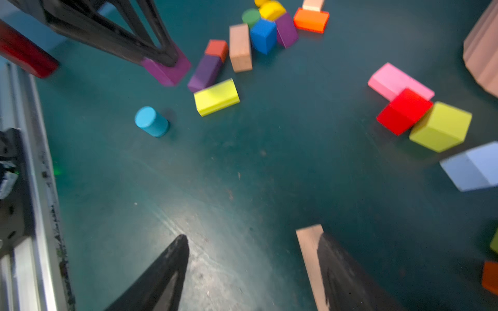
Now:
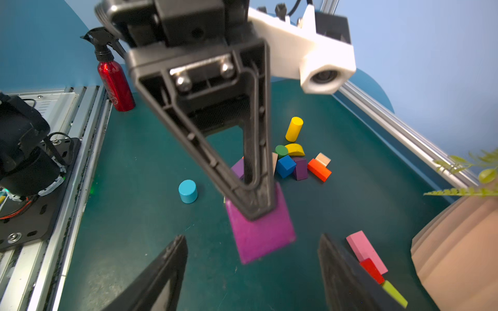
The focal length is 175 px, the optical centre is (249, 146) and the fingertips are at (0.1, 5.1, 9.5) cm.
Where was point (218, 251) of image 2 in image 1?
[212, 166]
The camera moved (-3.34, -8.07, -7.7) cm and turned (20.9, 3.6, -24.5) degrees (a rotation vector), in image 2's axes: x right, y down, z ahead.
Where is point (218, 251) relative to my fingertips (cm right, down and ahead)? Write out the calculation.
Match in image 1: (212, 166)
Lens distortion: small
Corrected for the turn = (212, 166) rotated by (-20.9, -3.6, 24.5) degrees = (176, 213)
Disparity in x = 176 - 218 = -42 px
Pixels from centre = 176 - 249 = -73 px
Depth = (focal length × move right - pixels from centre × move ahead) / disparity = (175 × (-3.34) - (-73) × (-7.7)) / (-42) = (-584.5 - 562.1) / (-42) = -1146.6 / (-42) = 27.3 cm
Right of the camera ≈ -4.8 cm
Down from the camera ≈ 15.3 cm
From the fingertips = (right, down, depth) - fingertips = (-4.8, 15.3, 27.3) - (0.1, 5.1, 9.5) = (-4.9, 10.2, 17.8) cm
Between the fingers? no
